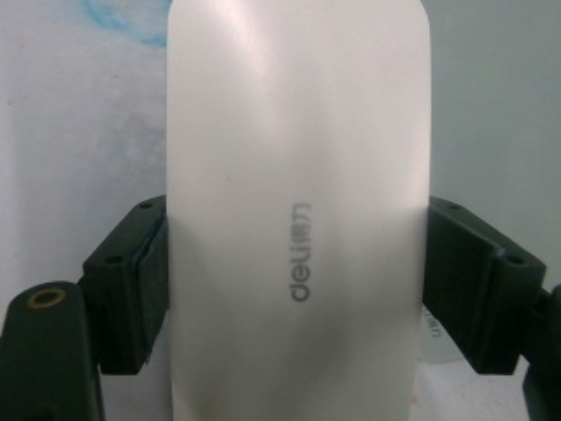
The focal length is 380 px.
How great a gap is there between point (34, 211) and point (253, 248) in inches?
3.67

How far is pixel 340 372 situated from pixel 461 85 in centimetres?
13.6

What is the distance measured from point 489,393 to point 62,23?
267 mm

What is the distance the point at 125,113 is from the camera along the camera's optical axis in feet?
0.53

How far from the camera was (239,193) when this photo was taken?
88 millimetres

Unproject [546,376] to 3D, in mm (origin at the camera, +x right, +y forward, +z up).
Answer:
(46, 68, -29)

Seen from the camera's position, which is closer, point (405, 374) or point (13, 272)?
point (405, 374)

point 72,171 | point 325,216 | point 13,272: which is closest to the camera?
point 325,216

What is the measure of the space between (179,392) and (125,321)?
0.03 metres

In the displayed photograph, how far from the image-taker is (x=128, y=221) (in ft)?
0.28

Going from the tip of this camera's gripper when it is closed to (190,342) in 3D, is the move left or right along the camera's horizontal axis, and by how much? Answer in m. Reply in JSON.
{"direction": "left", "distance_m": 0.026}

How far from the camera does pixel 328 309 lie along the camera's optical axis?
91 mm

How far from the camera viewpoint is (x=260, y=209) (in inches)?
3.49

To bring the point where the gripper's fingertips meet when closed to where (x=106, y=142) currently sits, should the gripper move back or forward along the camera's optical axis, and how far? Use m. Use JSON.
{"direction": "forward", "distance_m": 0.041}

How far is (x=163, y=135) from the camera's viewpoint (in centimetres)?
16.6

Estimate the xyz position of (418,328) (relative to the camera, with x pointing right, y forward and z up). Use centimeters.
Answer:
(3.4, 9.6, -2.9)

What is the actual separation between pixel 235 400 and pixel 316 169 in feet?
0.20

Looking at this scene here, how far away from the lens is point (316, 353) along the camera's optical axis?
0.302 feet

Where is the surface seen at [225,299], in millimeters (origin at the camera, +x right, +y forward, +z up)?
(-13, 90, -21)

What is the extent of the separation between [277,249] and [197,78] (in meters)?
0.04

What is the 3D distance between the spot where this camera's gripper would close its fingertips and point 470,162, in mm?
97

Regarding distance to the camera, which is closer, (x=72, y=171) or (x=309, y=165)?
(x=309, y=165)

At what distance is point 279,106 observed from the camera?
88 millimetres

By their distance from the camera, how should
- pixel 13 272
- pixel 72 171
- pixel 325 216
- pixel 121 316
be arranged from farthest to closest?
pixel 72 171, pixel 13 272, pixel 325 216, pixel 121 316

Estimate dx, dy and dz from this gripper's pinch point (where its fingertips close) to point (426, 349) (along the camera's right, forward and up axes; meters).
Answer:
(0.062, 0.060, -0.054)

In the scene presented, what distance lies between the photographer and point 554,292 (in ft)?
0.23

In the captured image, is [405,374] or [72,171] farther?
[72,171]
